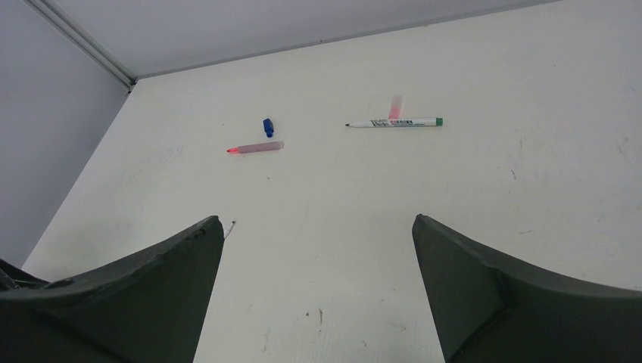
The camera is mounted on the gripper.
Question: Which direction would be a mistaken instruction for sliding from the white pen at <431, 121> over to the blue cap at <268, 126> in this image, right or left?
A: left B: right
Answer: B

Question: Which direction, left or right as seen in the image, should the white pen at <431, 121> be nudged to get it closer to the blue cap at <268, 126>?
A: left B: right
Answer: A

